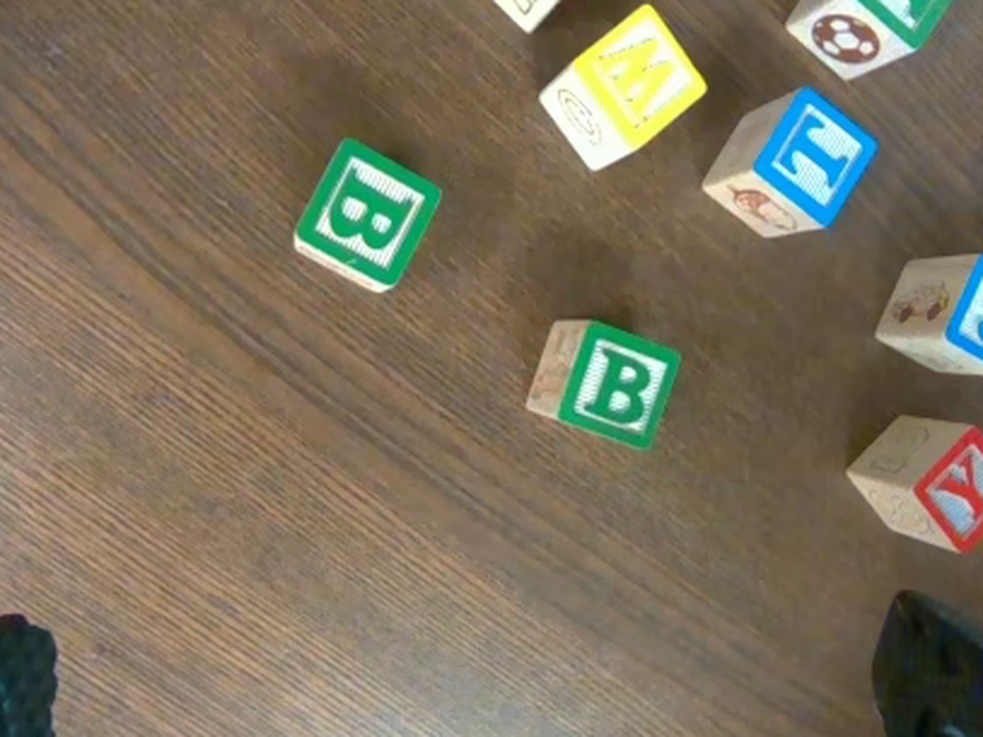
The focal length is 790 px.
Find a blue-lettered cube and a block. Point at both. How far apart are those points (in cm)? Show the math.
Blue-lettered cube: at (795, 158), depth: about 22.5 cm
Block: at (629, 85), depth: about 21.6 cm
Offset in the image plane: about 5.3 cm
Depth offset = 22.5 - 21.6 = 0.9 cm
Distance = sqrt(offset in the image plane^2 + depth offset^2) = sqrt(5.3^2 + 0.9^2) = 5.4 cm
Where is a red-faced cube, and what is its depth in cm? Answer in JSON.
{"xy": [931, 474], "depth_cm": 24.1}
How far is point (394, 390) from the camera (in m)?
0.240
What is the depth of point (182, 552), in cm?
23.2
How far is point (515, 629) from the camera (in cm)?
25.1
